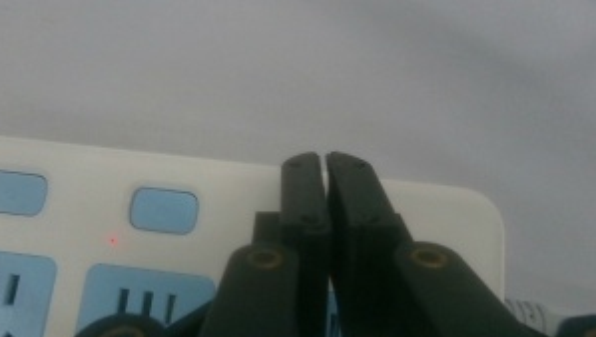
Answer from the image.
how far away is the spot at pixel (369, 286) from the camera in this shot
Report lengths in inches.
Roughly 3.1 inches.
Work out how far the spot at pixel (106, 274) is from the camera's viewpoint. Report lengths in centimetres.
Roughly 11.2 centimetres.
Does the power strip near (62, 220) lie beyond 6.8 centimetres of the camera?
Yes.
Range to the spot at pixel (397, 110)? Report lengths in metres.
Roughly 0.154 metres.
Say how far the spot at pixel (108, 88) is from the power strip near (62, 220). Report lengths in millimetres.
Roughly 57 millimetres.
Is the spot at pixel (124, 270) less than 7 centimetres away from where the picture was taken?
No.
